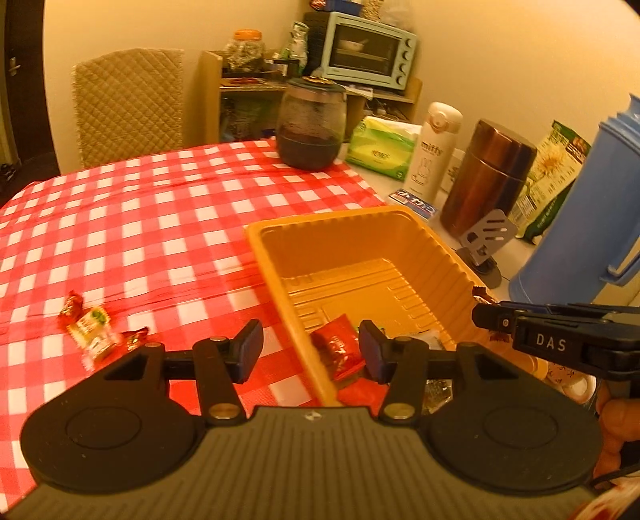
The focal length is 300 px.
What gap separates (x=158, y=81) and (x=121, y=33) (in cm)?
35.4

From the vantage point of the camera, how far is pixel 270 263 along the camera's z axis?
259 mm

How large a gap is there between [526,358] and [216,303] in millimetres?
319

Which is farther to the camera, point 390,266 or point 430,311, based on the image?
point 390,266

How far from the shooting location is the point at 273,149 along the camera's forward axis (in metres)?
0.591

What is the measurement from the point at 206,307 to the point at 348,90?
1.056m

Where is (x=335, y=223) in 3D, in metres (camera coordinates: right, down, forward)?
(0.027, -0.032, 0.329)

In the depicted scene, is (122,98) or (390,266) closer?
(390,266)

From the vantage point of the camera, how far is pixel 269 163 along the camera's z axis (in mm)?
541

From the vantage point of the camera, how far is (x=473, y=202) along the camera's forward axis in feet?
1.368

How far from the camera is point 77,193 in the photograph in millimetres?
398

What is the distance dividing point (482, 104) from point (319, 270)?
3.369 ft

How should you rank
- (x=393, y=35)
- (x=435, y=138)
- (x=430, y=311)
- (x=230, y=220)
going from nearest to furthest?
(x=430, y=311) → (x=230, y=220) → (x=435, y=138) → (x=393, y=35)

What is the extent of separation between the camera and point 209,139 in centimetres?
105.5

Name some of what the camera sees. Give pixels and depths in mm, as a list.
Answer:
- red checked tablecloth [160, 224]: 370 mm
- red snack packet [338, 350]: 238 mm

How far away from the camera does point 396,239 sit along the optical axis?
1.225 ft

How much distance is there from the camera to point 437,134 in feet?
1.432

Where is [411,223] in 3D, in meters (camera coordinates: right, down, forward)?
(0.125, -0.036, 0.359)
